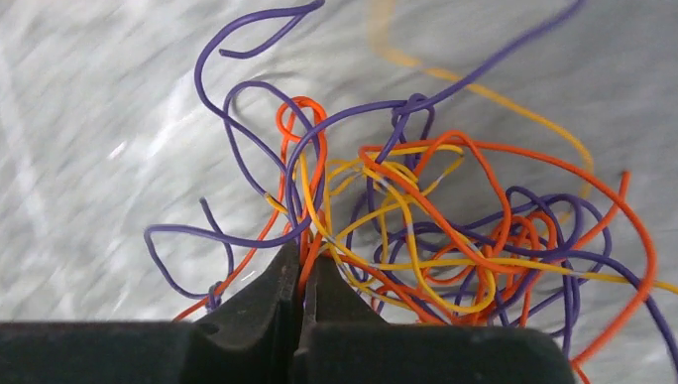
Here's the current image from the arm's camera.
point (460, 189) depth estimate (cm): 14.8
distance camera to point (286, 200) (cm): 15.0
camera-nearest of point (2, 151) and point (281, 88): point (281, 88)
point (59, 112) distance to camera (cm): 16.7
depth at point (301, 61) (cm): 14.2
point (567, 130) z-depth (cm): 13.5
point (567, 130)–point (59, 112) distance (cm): 18.5
